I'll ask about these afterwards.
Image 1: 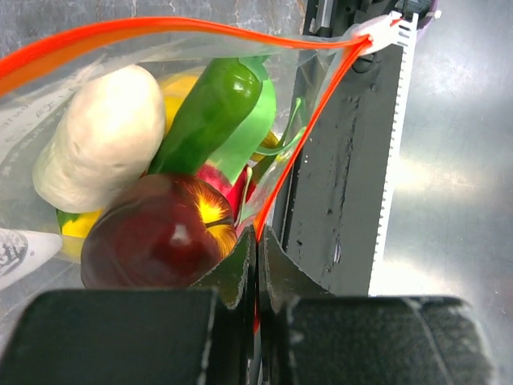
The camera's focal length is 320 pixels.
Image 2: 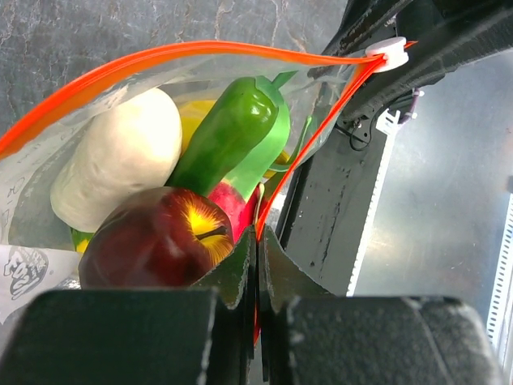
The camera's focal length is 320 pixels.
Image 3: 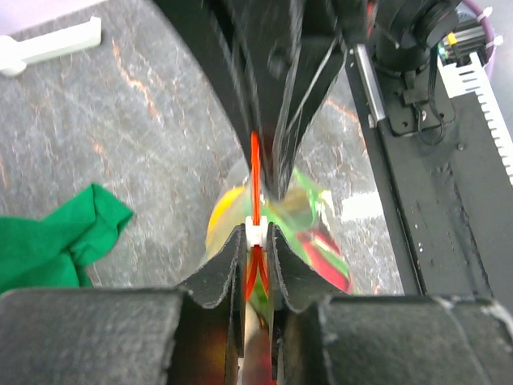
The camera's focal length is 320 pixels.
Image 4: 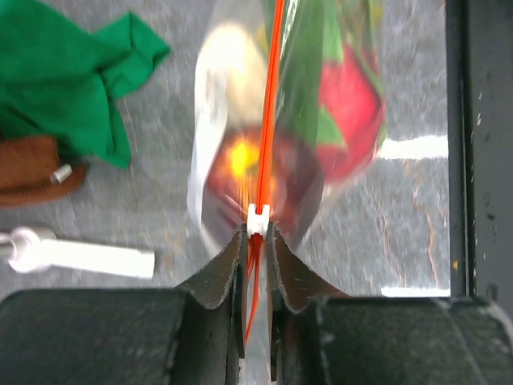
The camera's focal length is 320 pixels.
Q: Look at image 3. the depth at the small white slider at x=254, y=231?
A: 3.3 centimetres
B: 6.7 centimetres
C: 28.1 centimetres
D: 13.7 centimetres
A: D
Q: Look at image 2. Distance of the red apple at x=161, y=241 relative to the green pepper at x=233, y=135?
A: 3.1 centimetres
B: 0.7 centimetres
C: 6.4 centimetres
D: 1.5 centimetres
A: C
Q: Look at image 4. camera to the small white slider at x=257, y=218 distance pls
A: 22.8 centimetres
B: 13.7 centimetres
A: B
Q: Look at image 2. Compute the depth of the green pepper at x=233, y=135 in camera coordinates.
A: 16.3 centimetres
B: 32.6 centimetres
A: A
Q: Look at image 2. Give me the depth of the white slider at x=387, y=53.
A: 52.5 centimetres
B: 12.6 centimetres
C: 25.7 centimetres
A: B
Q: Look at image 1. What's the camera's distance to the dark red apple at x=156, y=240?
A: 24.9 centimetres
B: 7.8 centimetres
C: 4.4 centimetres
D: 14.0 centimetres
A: D
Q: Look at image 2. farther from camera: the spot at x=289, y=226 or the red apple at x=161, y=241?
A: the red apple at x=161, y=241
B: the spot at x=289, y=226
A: B
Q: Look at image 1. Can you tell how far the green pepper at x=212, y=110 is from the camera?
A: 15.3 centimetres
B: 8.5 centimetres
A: A
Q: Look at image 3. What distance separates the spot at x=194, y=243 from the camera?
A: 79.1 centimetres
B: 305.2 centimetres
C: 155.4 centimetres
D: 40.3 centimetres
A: D
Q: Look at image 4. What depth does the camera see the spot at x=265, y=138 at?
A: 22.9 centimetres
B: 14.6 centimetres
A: B
